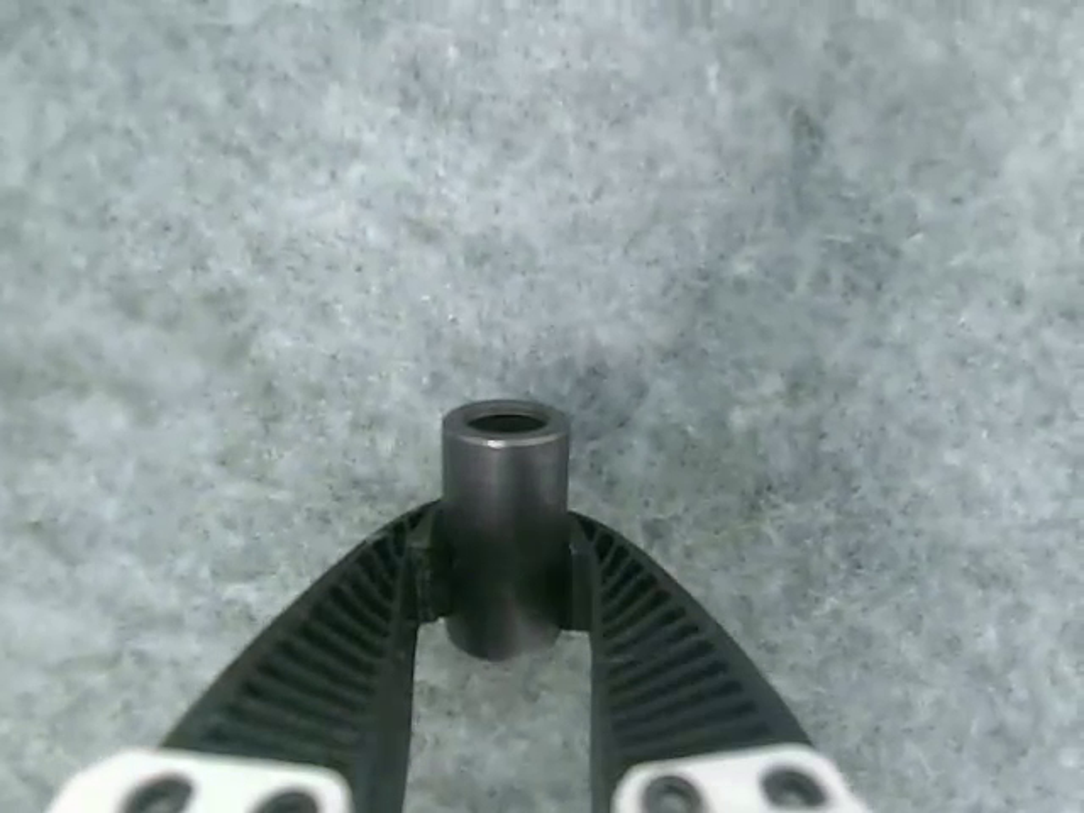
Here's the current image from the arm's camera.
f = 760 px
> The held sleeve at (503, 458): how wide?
About 0.8 in
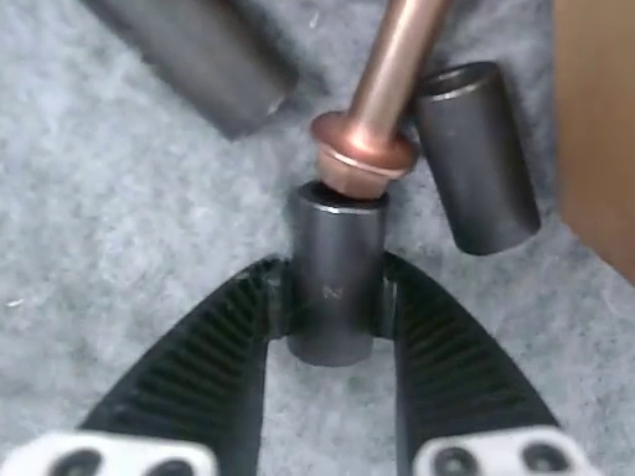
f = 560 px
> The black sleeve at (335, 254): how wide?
About 0.7 in
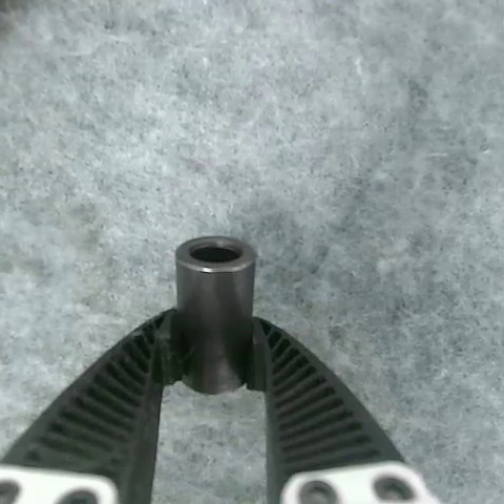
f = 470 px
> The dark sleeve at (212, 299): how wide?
About 0.7 in
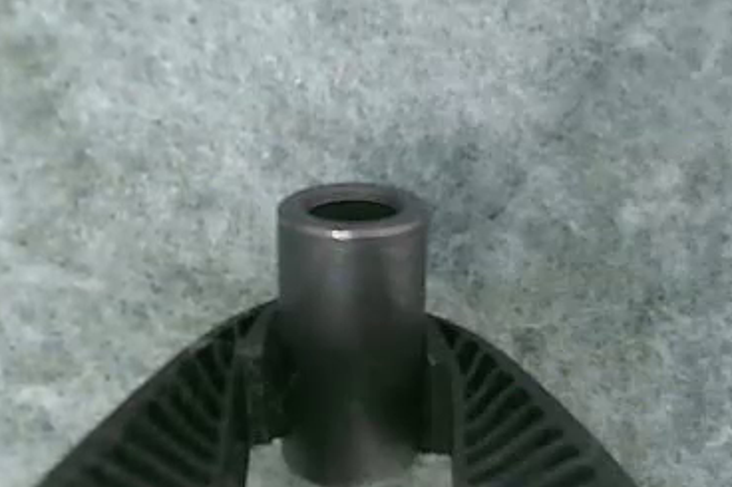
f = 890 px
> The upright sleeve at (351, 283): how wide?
About 0.7 in
